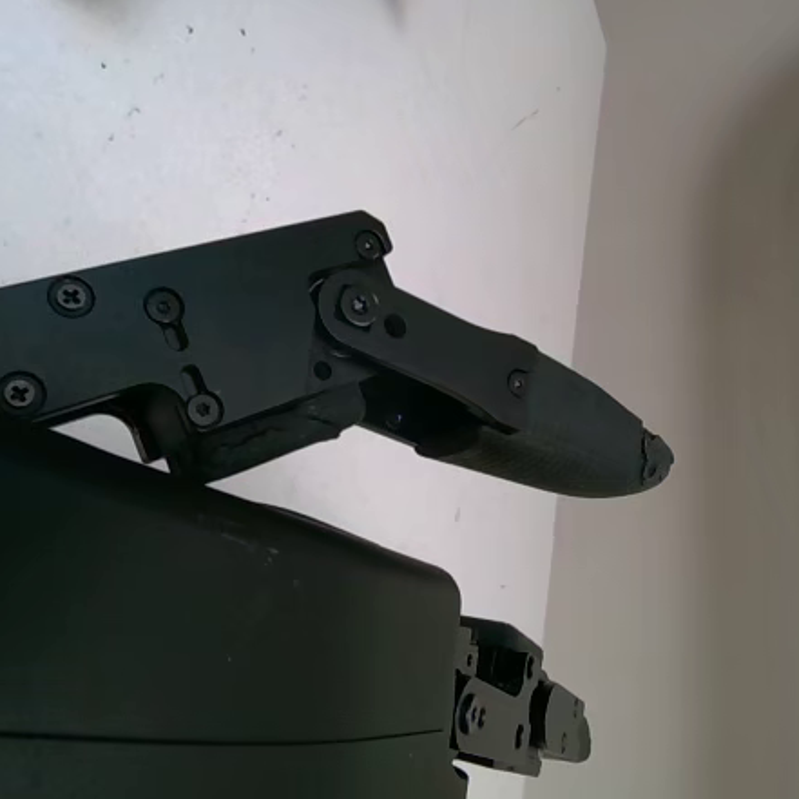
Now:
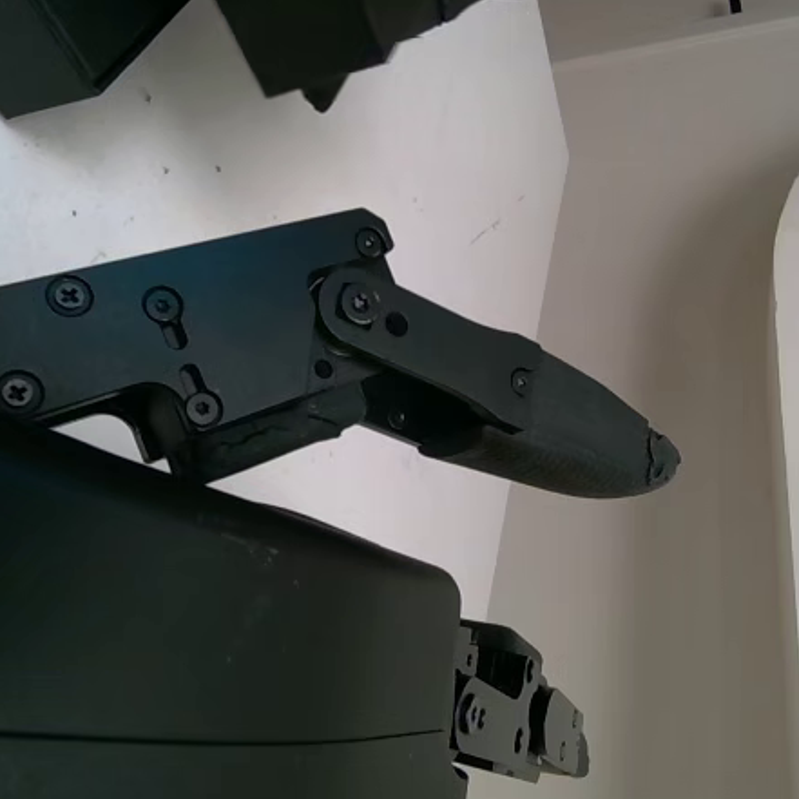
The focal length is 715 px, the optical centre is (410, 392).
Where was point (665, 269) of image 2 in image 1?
[718, 161]
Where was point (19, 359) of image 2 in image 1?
on the gripper
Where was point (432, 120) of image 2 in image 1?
[459, 0]
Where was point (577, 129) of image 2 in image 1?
[613, 27]
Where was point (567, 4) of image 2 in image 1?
out of view
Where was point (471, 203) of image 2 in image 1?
[508, 92]
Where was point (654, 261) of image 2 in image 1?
[706, 155]
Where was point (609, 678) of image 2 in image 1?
[686, 578]
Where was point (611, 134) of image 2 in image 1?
[650, 28]
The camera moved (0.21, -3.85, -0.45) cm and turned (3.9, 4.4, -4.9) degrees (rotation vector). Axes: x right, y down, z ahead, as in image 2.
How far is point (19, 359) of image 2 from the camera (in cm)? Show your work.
Match in image 1: it moves with the camera, so can't triangulate
Estimated depth: about 6.8 cm
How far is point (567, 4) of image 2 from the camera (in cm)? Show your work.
Match in image 1: out of view, so can't triangulate
Estimated depth: about 145.0 cm
